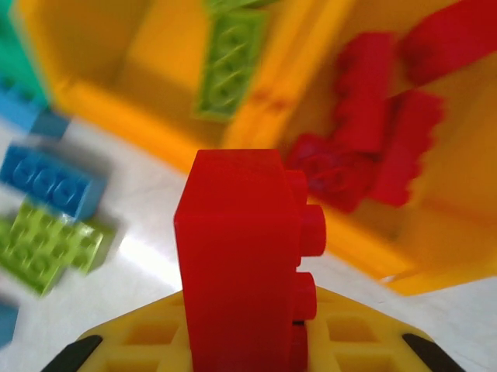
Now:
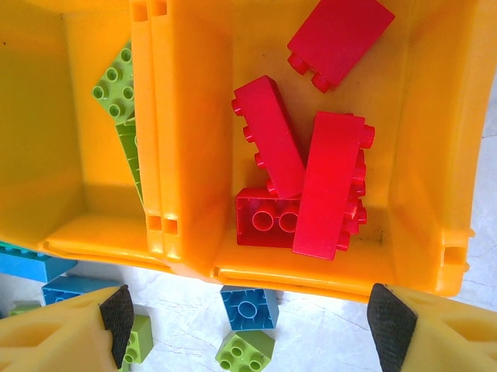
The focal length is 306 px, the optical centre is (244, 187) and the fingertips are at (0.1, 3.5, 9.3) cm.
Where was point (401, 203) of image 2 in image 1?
[444, 202]
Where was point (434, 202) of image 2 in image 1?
out of view
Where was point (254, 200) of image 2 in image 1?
[315, 145]
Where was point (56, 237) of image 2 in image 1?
[85, 85]
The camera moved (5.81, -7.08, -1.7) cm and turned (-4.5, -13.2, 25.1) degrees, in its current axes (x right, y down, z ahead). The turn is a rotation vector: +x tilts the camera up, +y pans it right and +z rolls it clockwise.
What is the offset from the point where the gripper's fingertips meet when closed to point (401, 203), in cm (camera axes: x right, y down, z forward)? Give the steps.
Same point in image 1: (444, 202)
Lens distortion: small
Without the rotation = (444, 202) rotated by (4.5, 13.2, -25.1) degrees = (544, 56)
Parallax in y = 56 - 203 = -147 px
Pixels from centre = 56 - 187 = -131 px
Depth = (focal length * move down - pixels from centre * move ahead) / parallax = (306 * (-7.08) - (-131) * (-1.7)) / (-147) = (-2166.48 - 222.7) / (-147) = -2389.18 / (-147) = 16.3 cm
Right of the camera = (x - centre x) * depth / focal length = (401 - 244) * 16.3 / 306 = 8.4 cm
Down from the camera = (y - centre y) * depth / focal length = (203 - 187) * 16.3 / 306 = 0.9 cm
Offset = (right, down, depth) - fingertips = (8.4, 0.9, 16.3) - (0.1, 3.5, 9.3) = (8.3, -2.6, 7.0) cm
Between the fingers? no
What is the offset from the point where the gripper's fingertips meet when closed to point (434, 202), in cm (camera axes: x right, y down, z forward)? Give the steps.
Same point in image 1: out of view, so can't triangulate
Depth ~ 12.4 cm
Right of the camera = (x - centre x) * depth / focal length = (434 - 244) * 12.4 / 306 = 7.7 cm
Down from the camera = (y - centre y) * depth / focal length = (202 - 187) * 12.4 / 306 = 0.6 cm
Offset = (right, down, depth) - fingertips = (7.7, 0.6, 12.4) - (0.1, 3.5, 9.3) = (7.6, -2.9, 3.1) cm
Between the fingers? no
